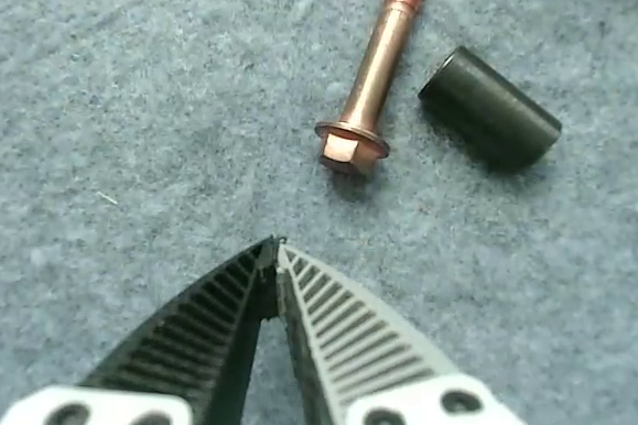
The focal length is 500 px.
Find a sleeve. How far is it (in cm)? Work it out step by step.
Position in the image: (490, 109)
Endpoints: (435, 73), (541, 157)
Size in the image = sqrt((541 - 435)^2 + (157 - 73)^2) = 135 px
Physical size: about 3.4 cm
Distance = focal length * physical size / size in the image = 500 * 3.4 / 135 = 12.6 cm
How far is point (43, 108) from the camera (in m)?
0.14
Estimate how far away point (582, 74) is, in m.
0.14
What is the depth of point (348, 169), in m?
0.13
